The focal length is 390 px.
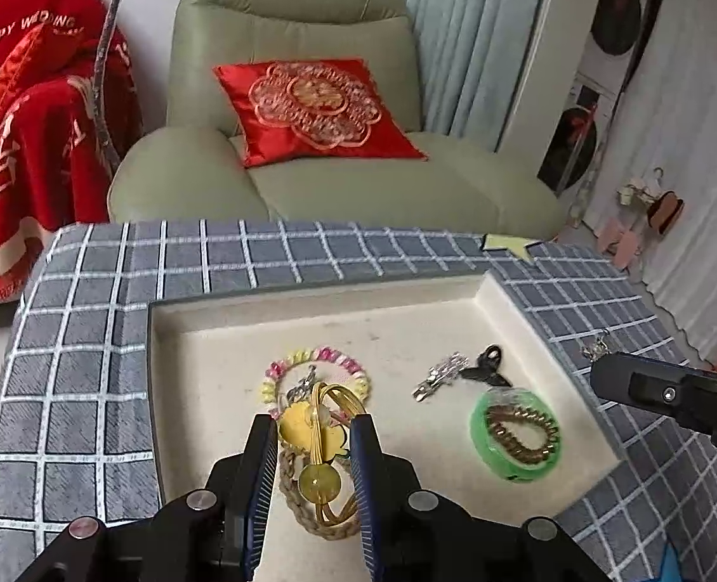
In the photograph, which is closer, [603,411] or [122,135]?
[603,411]

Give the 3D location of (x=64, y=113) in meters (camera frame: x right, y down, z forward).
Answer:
(-0.518, -0.345, 0.510)

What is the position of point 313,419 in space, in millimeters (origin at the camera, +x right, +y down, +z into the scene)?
(-14, 42, 123)

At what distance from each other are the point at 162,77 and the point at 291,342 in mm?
1403

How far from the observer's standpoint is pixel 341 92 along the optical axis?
85.9 cm

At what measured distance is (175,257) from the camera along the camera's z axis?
0.325 m

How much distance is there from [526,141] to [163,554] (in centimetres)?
143.9

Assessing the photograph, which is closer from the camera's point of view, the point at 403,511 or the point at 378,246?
the point at 403,511

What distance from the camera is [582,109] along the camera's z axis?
5.022 ft

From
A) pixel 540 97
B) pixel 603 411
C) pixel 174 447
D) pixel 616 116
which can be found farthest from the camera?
pixel 616 116

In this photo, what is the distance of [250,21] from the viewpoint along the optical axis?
0.890 meters

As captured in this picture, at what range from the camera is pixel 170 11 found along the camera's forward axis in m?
1.032

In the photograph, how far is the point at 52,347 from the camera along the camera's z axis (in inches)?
8.37

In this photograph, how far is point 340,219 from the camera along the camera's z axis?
2.065 feet

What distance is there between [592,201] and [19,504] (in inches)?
107.76

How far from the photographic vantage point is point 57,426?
175 millimetres

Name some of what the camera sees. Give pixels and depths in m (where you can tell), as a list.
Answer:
- checked cloth (68, 399): 0.190 m
- red cushion (316, 107): 0.808 m
- pastel bead bracelet (316, 365)
- cream tray (309, 310): 0.292 m

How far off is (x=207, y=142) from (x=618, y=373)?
790 millimetres
